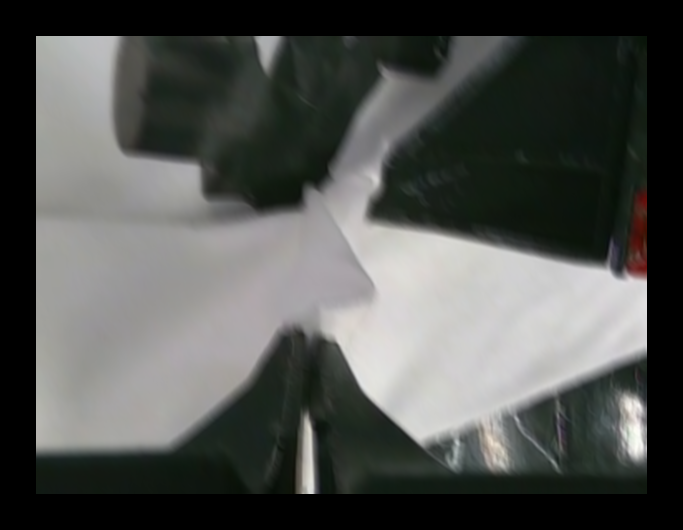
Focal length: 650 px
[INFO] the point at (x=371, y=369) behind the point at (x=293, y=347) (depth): 9.9 cm
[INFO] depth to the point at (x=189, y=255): 18.9 cm
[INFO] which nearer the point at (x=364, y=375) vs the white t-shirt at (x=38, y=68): the white t-shirt at (x=38, y=68)
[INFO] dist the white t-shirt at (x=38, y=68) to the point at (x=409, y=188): 10.8 cm
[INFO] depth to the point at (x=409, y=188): 19.7 cm
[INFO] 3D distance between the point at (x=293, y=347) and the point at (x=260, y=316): 7.2 cm
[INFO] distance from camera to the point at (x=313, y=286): 19.7 cm
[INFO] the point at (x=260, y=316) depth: 20.5 cm
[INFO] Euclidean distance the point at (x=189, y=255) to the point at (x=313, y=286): 3.8 cm
